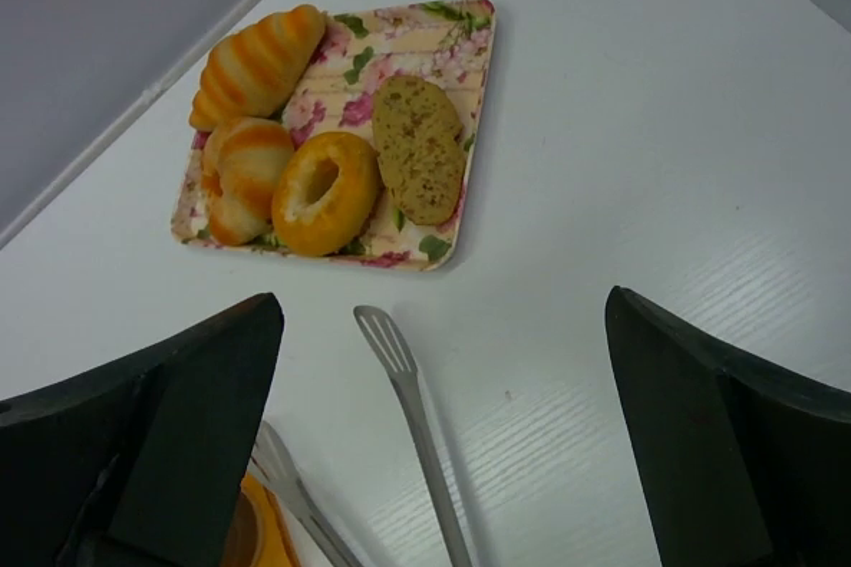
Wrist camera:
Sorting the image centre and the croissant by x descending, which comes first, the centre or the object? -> the centre
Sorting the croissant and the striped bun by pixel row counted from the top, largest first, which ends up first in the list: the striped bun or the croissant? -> the striped bun
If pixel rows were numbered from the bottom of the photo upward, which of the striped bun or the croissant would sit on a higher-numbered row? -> the croissant
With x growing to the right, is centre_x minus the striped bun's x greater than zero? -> yes
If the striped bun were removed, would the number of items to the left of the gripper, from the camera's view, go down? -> yes
